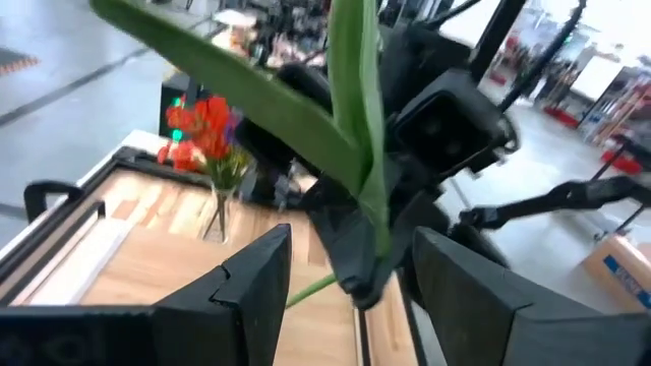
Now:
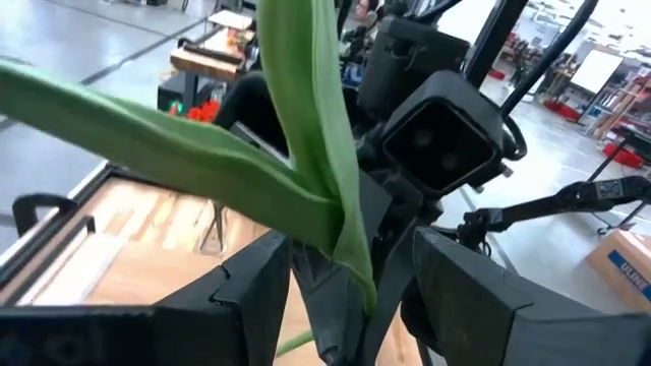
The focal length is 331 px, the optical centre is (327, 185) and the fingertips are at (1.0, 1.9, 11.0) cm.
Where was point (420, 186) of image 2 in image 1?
[426, 166]
